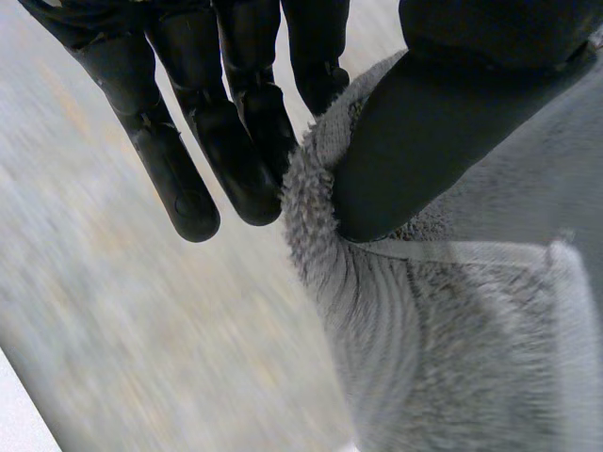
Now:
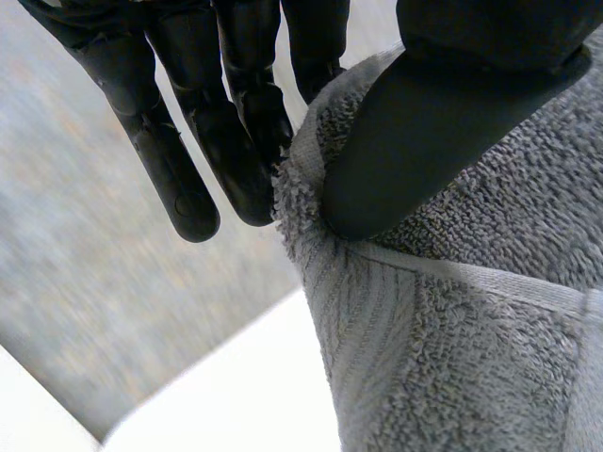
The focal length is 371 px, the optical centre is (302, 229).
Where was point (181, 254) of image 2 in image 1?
[270, 342]
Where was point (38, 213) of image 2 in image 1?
[117, 288]
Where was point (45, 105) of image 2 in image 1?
[136, 172]
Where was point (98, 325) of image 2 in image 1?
[169, 430]
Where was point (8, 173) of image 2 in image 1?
[94, 245]
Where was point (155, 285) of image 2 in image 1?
[239, 382]
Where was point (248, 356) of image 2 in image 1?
out of view
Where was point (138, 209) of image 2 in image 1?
[223, 285]
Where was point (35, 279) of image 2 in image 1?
[106, 366]
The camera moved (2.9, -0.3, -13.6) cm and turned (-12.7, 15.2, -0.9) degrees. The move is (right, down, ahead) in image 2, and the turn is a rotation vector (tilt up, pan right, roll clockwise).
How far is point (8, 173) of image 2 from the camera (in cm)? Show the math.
Match in image 1: (94, 245)
Lens distortion: small
With the camera's turn undone = (94, 245) rotated by (12.7, -15.2, 0.9) degrees = (-68, 151)
Shift in x = -68 - 8 = -76 px
Pixels from centre = -68 - 302 = -370 px
Depth = (focal length * move right - pixels from centre * move ahead) / shift = (371 * 2.9 - (-370) * (-13.6)) / (-76) = (1075.9 - 5032) / (-76) = -3956.1 / (-76) = 52.1 cm
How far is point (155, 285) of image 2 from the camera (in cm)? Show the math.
Match in image 1: (239, 382)
Lens distortion: small
With the camera's turn undone = (239, 382) rotated by (12.7, -15.2, 0.9) degrees = (136, 299)
Shift in x = 136 - 155 = -19 px
Pixels from centre = 136 - 302 = -166 px
Depth = (focal length * move right - pixels from centre * move ahead) / shift = (371 * 2.9 - (-166) * (-13.6)) / (-19) = (1075.9 - 2257.6) / (-19) = -1181.7 / (-19) = 62.2 cm
